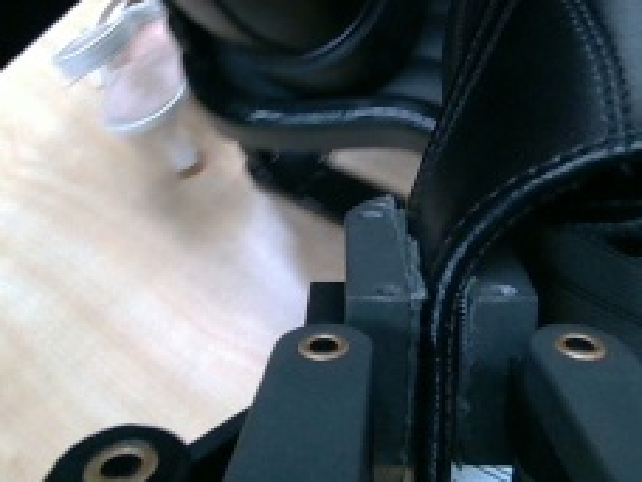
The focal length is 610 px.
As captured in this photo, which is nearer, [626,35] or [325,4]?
[626,35]

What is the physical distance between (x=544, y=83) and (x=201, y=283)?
0.287 metres

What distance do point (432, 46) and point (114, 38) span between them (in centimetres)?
16.6

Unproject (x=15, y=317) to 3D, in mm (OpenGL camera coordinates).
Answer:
(-179, -45, -376)

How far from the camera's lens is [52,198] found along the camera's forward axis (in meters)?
0.414

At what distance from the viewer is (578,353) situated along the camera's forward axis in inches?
2.75

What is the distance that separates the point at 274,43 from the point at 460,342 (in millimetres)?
159

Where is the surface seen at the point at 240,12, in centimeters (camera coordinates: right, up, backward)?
(-2.5, 7.2, -19.3)

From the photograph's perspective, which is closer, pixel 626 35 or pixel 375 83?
pixel 626 35

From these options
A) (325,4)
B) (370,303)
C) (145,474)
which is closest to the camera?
(145,474)

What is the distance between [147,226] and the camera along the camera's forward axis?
38.2cm

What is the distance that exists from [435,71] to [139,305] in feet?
0.711

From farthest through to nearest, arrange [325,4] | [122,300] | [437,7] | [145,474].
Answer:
[122,300]
[437,7]
[325,4]
[145,474]

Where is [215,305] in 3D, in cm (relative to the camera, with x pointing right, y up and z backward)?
(-5.7, -3.5, -34.3)

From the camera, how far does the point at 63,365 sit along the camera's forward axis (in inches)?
13.84

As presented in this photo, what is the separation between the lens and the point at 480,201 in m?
0.083

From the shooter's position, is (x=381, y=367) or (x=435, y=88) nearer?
(x=381, y=367)

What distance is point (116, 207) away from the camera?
39.5 centimetres

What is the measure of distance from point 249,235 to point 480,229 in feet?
0.931

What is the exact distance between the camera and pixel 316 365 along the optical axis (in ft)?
0.229

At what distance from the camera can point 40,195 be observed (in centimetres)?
41.7

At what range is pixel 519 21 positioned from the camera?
102 millimetres

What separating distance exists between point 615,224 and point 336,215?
259 mm
